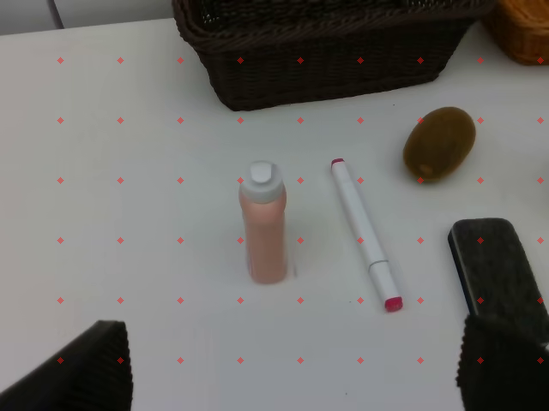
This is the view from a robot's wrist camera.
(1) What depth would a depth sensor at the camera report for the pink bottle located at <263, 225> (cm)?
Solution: Roughly 37 centimetres.
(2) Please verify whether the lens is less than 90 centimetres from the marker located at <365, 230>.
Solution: Yes.
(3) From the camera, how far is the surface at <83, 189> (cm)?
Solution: Roughly 49 centimetres.
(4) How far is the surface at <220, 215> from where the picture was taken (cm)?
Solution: Roughly 47 centimetres.
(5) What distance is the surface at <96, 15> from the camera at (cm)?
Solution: Roughly 67 centimetres.
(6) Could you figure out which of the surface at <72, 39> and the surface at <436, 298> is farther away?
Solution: The surface at <72, 39>.
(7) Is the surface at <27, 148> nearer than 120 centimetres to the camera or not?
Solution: Yes.
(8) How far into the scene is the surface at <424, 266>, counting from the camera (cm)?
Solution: Roughly 44 centimetres.
